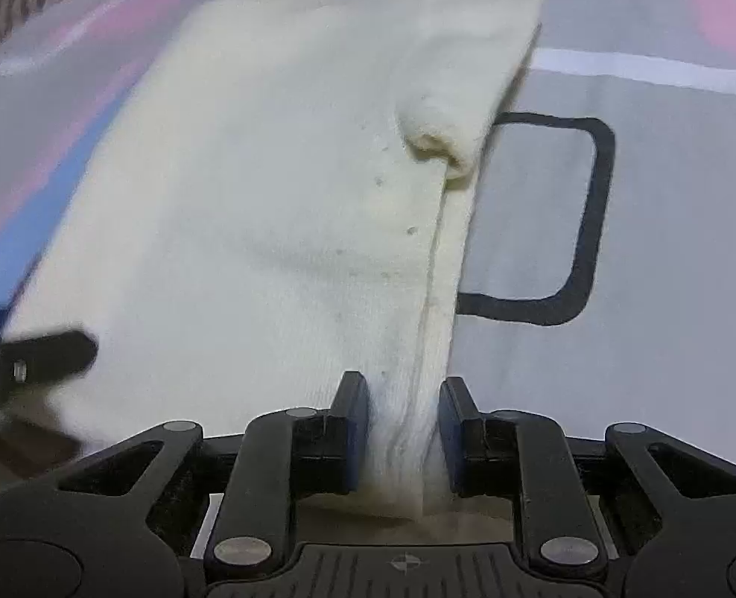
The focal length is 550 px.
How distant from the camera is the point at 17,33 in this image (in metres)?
0.481

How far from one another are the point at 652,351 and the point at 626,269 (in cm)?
3.2

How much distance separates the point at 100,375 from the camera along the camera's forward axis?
0.155 metres

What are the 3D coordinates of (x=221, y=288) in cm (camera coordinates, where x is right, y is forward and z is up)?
(-4.2, 15.7, 0.3)

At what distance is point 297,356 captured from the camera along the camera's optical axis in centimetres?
14.2

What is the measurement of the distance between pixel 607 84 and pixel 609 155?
0.049 meters

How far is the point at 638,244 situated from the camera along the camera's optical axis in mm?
177

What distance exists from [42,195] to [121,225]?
12.5 cm

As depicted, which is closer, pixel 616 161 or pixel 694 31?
pixel 616 161

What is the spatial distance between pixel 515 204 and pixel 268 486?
15.7 centimetres

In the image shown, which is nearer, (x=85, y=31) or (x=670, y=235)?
(x=670, y=235)

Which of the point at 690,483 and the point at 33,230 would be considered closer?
the point at 690,483

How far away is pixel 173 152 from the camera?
0.665ft

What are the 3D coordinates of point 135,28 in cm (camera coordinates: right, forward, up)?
(-19.3, 38.4, 21.4)

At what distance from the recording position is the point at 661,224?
17.8cm

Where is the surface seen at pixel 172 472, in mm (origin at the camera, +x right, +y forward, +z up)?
(-29, 75, -26)

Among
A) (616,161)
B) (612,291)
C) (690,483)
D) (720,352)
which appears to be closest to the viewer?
(690,483)

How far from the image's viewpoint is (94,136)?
29.1cm

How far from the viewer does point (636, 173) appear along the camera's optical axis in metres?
0.193

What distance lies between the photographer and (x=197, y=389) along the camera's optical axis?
0.145m

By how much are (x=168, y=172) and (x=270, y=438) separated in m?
0.144

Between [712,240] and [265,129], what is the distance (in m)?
0.168

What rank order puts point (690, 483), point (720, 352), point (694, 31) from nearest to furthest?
point (690, 483), point (720, 352), point (694, 31)
